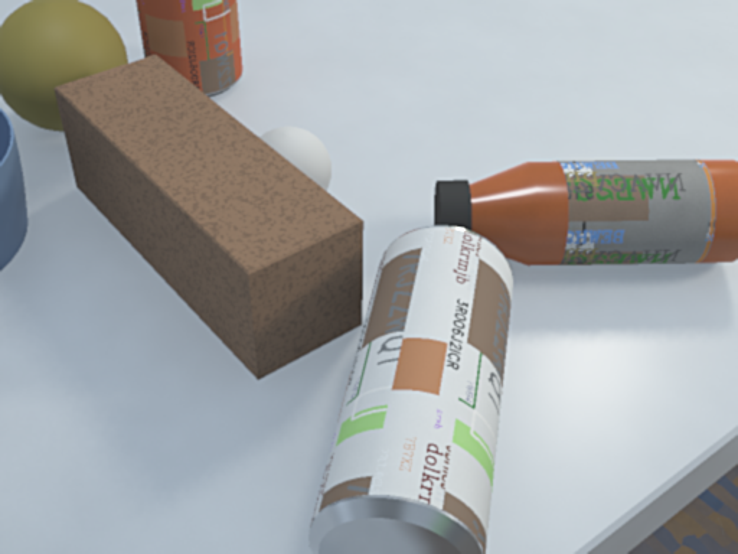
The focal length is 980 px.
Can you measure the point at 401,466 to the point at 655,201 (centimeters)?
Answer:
Around 18 centimeters
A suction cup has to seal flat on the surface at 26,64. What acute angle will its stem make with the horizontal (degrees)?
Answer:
Around 28 degrees
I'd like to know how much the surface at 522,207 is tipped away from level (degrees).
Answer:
Around 48 degrees
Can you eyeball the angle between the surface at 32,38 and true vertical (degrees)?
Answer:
Around 51 degrees
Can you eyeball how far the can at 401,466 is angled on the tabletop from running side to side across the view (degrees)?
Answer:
Around 80 degrees
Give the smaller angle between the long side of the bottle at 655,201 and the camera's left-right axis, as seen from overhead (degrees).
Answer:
Around 2 degrees
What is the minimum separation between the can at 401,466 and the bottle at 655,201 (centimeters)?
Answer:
Around 3 centimeters
